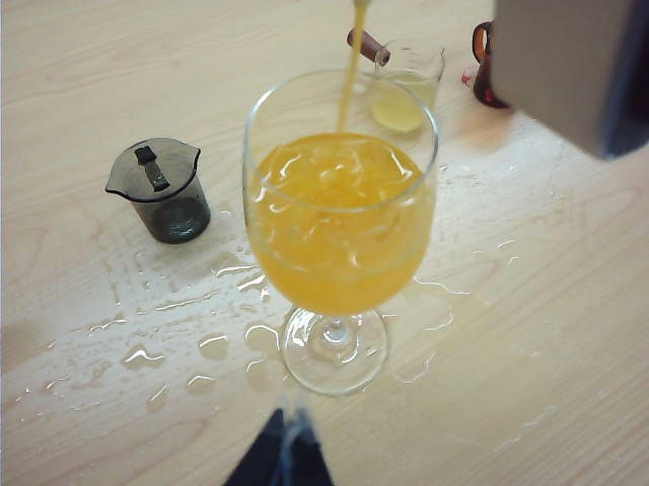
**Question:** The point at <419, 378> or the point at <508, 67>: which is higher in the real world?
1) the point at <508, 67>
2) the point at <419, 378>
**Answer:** 1

